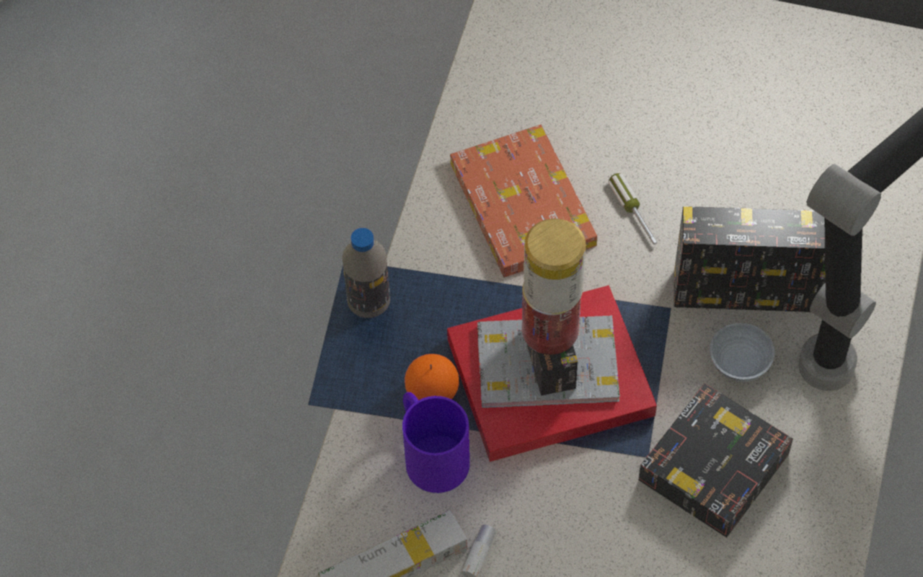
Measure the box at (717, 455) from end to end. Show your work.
Real span ≈ 15.7 cm
Edges: (682, 509), (747, 410)
Apparent span = √((747 - 682)² + (509 - 410)²) = 118 px
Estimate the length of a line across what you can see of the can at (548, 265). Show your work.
Real span ≈ 7.1 cm
Edges: (524, 265), (583, 266)
Apparent span = √((583 - 524)² + (266 - 265)²) = 59 px
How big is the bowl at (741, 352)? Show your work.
Real span ≈ 8.5 cm
Edges: (710, 352), (774, 352)
Apparent span = 774 - 710 = 64 px
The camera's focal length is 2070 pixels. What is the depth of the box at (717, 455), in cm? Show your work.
Depth = focal length × real span / apparent span = 2070 × 15.7 / 118 = 275.4 cm
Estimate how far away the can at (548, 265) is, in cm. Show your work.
Depth = focal length × real span / apparent span = 2070 × 7.1 / 59 = 249.1 cm
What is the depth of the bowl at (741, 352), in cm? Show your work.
Depth = focal length × real span / apparent span = 2070 × 8.5 / 64 = 274.9 cm
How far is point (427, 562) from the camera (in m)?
2.63
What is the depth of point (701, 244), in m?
2.70
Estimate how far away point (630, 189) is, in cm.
291.8
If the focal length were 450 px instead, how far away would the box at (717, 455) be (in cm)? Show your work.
Depth = focal length × real span / apparent span = 450 × 15.7 / 118 = 59.9 cm
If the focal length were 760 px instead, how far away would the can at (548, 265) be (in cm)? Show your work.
Depth = focal length × real span / apparent span = 760 × 7.1 / 59 = 91.5 cm
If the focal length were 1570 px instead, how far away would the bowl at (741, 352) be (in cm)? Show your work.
Depth = focal length × real span / apparent span = 1570 × 8.5 / 64 = 208.5 cm
